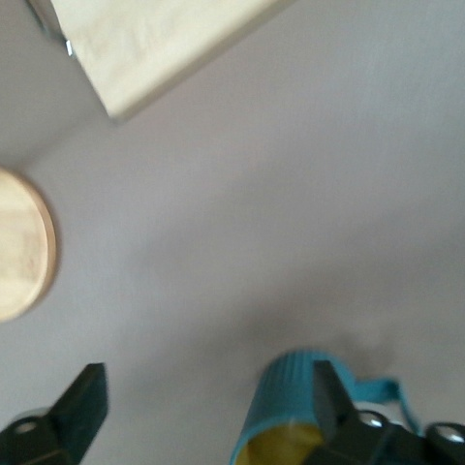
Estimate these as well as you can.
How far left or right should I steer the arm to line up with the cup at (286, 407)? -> 0.039 m right
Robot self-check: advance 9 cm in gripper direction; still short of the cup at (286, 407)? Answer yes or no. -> no
